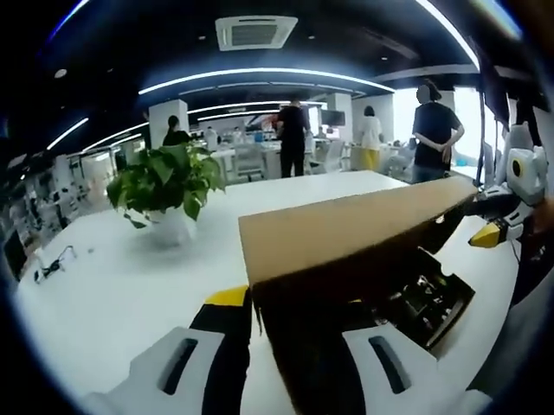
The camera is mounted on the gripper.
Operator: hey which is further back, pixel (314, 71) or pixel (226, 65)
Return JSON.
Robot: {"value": "pixel (314, 71)"}
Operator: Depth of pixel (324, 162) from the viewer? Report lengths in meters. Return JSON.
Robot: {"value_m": 2.62}
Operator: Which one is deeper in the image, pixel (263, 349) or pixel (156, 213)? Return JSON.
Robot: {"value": "pixel (156, 213)"}
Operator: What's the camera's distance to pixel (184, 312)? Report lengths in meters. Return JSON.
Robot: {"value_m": 0.27}
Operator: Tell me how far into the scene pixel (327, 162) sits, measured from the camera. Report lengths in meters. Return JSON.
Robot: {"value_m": 2.58}
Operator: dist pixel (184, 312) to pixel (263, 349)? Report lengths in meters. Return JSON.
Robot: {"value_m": 0.17}
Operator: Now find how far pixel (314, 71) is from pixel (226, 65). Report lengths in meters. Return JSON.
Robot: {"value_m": 2.14}
